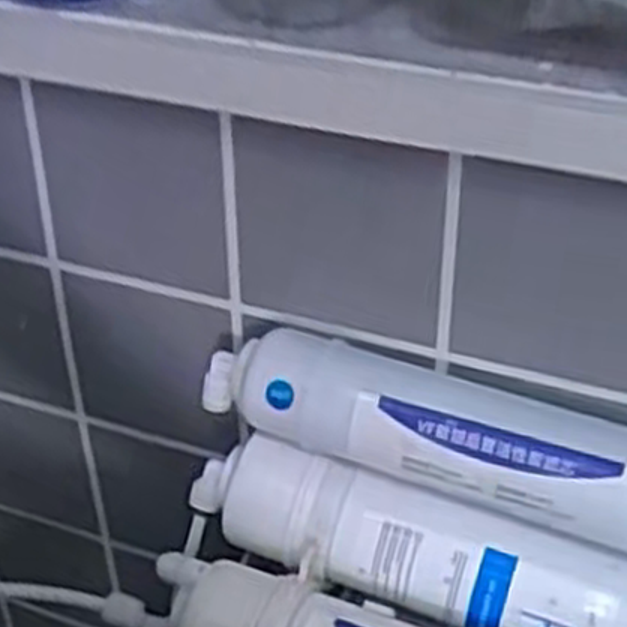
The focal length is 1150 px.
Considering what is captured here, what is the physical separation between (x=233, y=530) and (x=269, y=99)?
0.20 m

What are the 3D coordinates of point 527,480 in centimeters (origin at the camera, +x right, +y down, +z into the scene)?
(8.5, 6.6, 45.6)

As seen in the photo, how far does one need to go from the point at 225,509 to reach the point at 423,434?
110 mm

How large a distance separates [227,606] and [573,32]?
0.27 metres

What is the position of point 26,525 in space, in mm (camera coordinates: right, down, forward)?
(-178, 132, 710)

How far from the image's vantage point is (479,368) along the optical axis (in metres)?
0.49

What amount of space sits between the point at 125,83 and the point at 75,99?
7.9 cm

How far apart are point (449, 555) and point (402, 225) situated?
0.469 ft

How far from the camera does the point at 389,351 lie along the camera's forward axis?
19.80 inches

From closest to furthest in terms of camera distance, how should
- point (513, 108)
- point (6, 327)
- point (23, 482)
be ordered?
point (513, 108), point (6, 327), point (23, 482)

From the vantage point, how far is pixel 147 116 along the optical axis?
51.8 centimetres

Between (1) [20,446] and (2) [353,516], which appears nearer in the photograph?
(2) [353,516]

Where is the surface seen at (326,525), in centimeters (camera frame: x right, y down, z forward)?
(0.5, 9.2, 49.9)

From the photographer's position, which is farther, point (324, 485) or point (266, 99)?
point (324, 485)

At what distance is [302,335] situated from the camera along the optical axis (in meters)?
0.51

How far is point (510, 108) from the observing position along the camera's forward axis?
1.367ft

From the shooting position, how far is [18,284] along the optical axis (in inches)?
23.10

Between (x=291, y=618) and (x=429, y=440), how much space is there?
0.303ft

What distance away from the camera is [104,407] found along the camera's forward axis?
609 mm

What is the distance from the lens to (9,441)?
66.7 centimetres

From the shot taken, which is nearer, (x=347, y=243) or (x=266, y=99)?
(x=266, y=99)

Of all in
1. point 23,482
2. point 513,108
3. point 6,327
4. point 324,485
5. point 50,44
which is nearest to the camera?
point 513,108

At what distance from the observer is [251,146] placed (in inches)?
19.57
